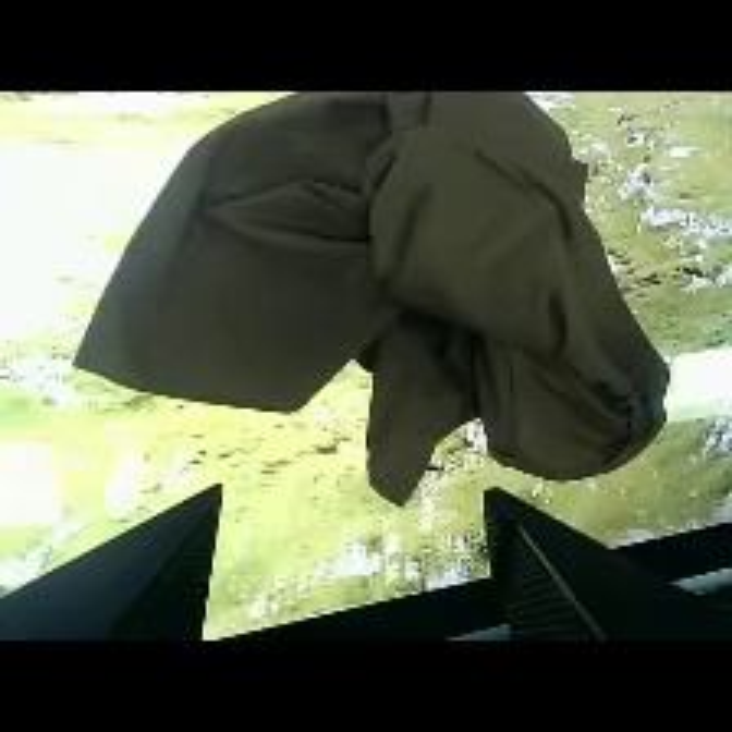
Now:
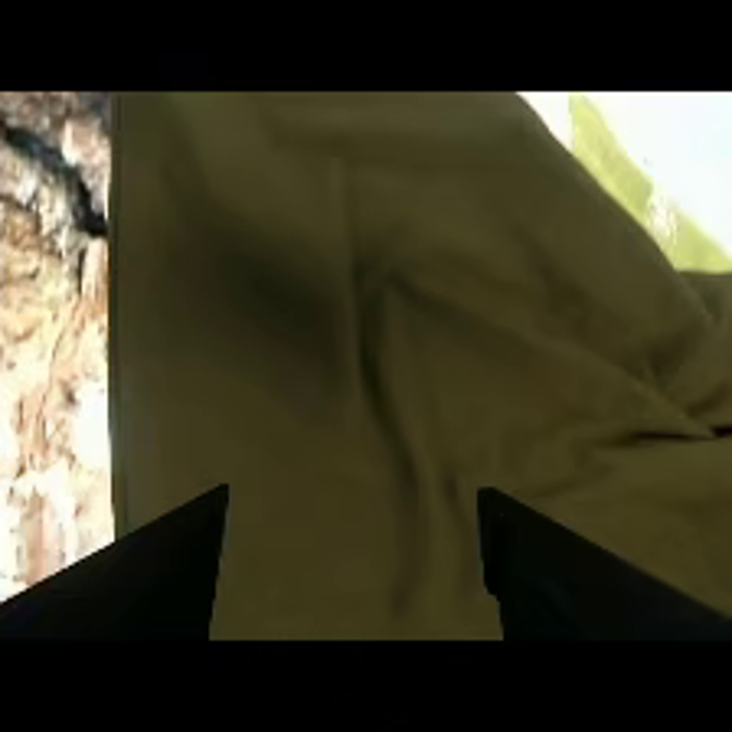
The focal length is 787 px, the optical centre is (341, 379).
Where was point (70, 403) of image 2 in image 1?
out of view
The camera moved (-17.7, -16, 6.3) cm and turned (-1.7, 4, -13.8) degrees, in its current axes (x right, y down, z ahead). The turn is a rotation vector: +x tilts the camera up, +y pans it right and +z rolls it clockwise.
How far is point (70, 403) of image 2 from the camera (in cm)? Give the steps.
Same point in image 1: out of view, so can't triangulate
Estimated depth: about 33.6 cm
